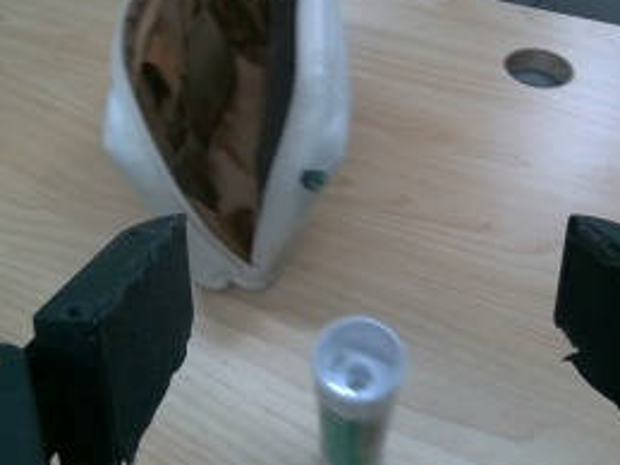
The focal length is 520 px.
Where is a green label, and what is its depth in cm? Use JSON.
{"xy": [353, 437], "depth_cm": 15.6}
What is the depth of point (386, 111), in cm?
35.3
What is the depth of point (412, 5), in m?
0.439
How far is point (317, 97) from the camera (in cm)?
19.7
